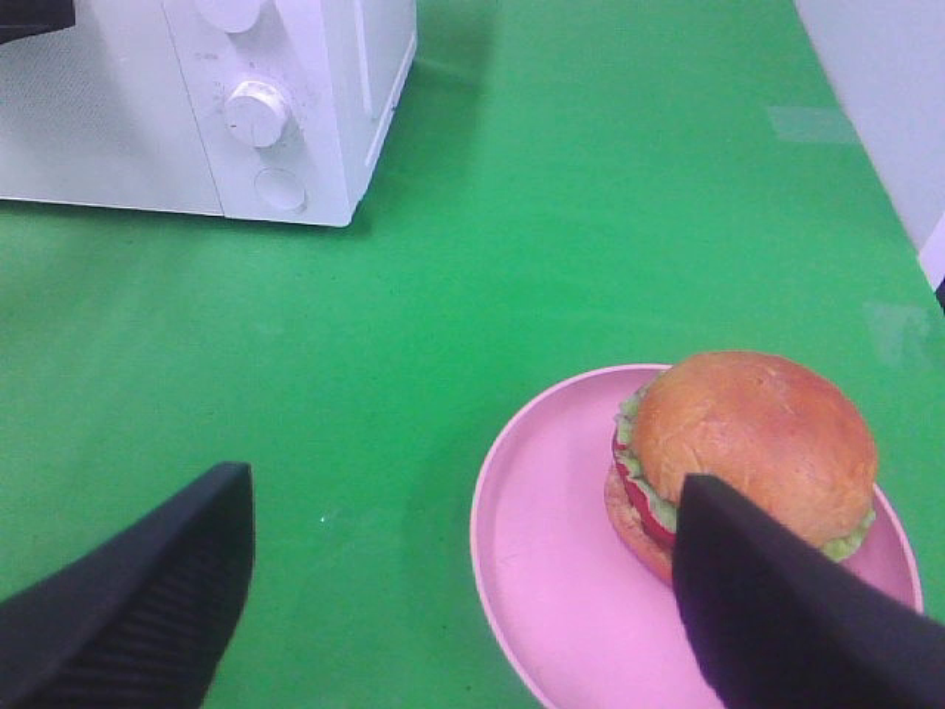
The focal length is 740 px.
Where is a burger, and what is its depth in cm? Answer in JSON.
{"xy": [739, 458], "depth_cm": 32.7}
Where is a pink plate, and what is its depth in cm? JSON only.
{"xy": [545, 576], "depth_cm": 38.1}
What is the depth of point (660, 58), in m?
0.735
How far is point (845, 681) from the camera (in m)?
0.076
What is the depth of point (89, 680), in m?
0.066
